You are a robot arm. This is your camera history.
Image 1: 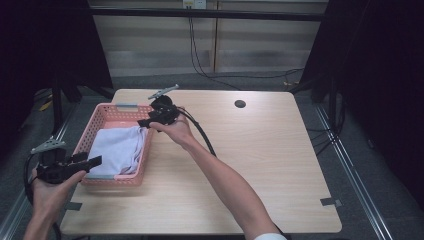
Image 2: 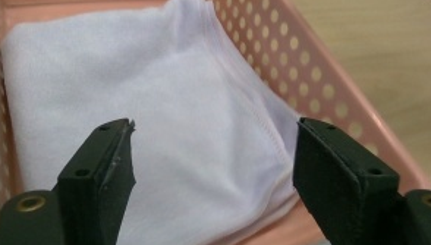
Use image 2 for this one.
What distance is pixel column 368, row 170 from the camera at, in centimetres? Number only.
7.5

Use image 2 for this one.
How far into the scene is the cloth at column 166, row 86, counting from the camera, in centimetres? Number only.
23.7

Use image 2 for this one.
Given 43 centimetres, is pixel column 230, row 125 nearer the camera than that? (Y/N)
Y.

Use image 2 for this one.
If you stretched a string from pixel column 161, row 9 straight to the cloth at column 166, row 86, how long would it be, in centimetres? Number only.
6.9

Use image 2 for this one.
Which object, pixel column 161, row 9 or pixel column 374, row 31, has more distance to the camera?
pixel column 374, row 31

